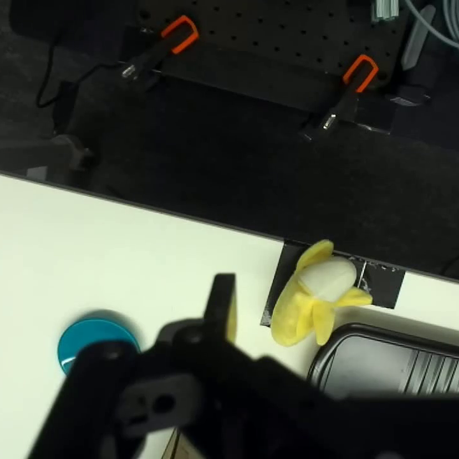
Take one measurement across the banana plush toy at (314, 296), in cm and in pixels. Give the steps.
Real span: about 11.7 cm
Edge pixels: (272, 333), (353, 264)
Span in the image = sqrt((353 - 272)^2 + (333 - 264)^2) = 106 px
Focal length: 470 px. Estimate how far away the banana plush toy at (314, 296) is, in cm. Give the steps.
Distance = focal length * real span / span in the image = 470 * 11.7 / 106 = 51.9 cm
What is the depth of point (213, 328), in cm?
12.1
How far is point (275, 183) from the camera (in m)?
1.331
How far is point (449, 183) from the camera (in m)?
1.316
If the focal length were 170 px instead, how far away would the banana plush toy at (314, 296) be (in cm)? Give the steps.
Distance = focal length * real span / span in the image = 170 * 11.7 / 106 = 18.8 cm
